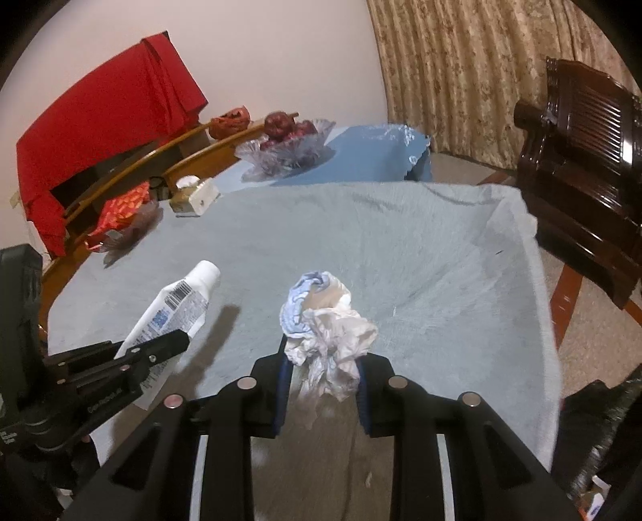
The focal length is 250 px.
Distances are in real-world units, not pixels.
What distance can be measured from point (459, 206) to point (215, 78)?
5.480 feet

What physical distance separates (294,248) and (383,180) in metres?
0.292

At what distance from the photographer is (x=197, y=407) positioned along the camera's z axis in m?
0.065

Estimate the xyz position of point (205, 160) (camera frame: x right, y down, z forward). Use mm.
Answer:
(-590, -521, 1103)

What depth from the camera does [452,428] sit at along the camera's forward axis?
57mm

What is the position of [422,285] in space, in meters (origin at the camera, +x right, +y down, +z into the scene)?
(0.096, 0.023, 0.220)

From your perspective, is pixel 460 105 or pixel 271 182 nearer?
pixel 271 182

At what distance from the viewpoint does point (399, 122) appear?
2.034 metres

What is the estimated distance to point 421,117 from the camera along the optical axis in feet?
5.935

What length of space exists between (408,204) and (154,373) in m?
0.335

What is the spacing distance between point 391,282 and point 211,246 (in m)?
0.298

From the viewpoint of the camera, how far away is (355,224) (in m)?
0.314

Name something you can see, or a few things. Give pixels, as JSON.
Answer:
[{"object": "dark wooden chair", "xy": [582, 167]}]

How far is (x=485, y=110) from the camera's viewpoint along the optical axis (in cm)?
129.3

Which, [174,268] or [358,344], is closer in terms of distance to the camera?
[358,344]

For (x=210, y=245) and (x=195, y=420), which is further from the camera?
(x=210, y=245)

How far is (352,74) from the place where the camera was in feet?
5.557

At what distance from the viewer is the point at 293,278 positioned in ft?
0.899
